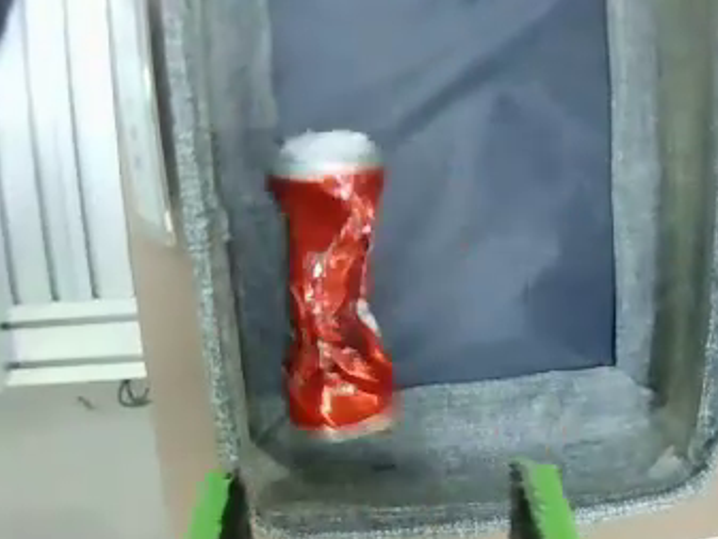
Compute the depth of point (x=69, y=111) in camera coordinates. Estimated at 49 cm.
Please give distance of point (x=518, y=271) from point (x=301, y=224). Close to 12 cm.
Range to point (x=704, y=378)? The depth is 32 cm.
Say how much deeper point (x=518, y=271) sits than point (x=331, y=169). It's 6 cm farther away.
Of point (x=5, y=188) and point (x=437, y=67), which is a longer way from the camera? It would be point (x=5, y=188).
